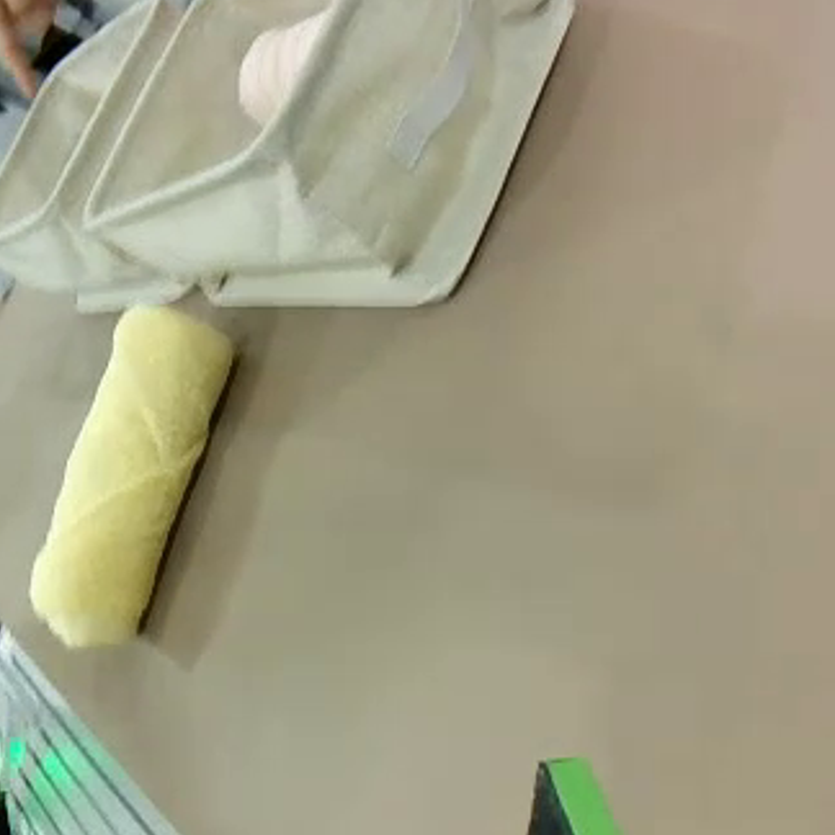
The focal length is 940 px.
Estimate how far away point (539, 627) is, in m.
0.357
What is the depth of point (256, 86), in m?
0.583
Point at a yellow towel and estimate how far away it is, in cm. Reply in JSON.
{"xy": [137, 452], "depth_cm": 57.5}
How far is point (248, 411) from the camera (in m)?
0.583
